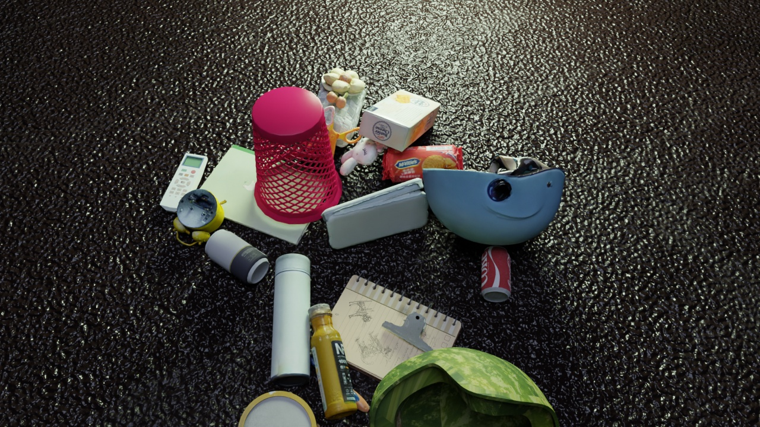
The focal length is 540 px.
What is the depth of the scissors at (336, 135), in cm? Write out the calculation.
Edges: (324, 108), (334, 157)
True size parallel to the image plane ≈ 10.5 cm
Size in the image = sqrt((334 - 324)^2 + (157 - 108)^2) = 50 px
Distance from the camera = focal length * true size / size in the image = 540 * 10.5 / 50 = 113.4 cm
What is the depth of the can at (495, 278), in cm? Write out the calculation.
Edges: (495, 246), (495, 302)
True size parallel to the image plane ≈ 10.5 cm
Size in the image = 302 - 246 = 56 px
Distance from the camera = focal length * true size / size in the image = 540 * 10.5 / 56 = 101.2 cm
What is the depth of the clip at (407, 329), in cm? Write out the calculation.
Edges: (384, 321), (431, 350)
True size parallel to the image plane ≈ 9.6 cm
Size in the image = sqrt((431 - 384)^2 + (350 - 321)^2) = 55 px
Distance from the camera = focal length * true size / size in the image = 540 * 9.6 / 55 = 94.3 cm
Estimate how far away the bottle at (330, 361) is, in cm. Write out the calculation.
Edges: (320, 303), (344, 417)
True size parallel to the image plane ≈ 19.5 cm
Size in the image = sqrt((344 - 320)^2 + (417 - 303)^2) = 116 px
Distance from the camera = focal length * true size / size in the image = 540 * 19.5 / 116 = 90.8 cm
